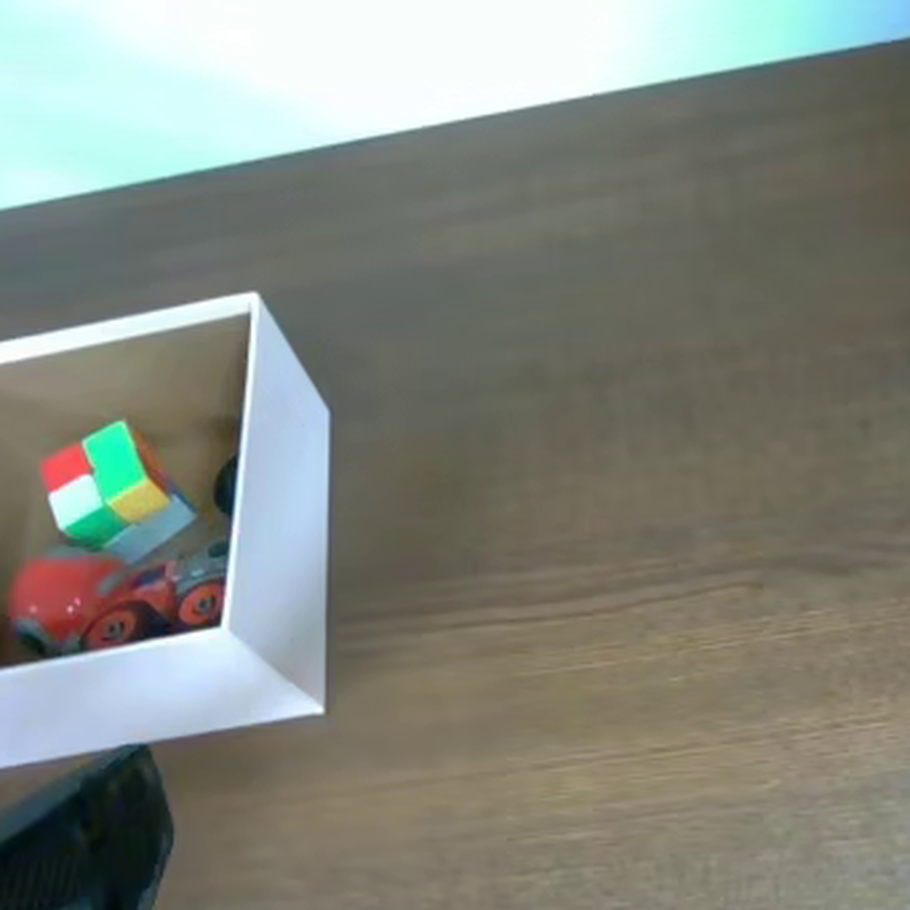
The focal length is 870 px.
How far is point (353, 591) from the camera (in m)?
0.454
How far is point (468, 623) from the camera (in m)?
0.435
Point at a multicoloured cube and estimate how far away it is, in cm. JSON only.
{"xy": [121, 508], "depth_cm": 44.9}
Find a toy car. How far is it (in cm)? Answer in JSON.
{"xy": [92, 604], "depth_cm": 41.4}
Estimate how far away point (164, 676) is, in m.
0.355
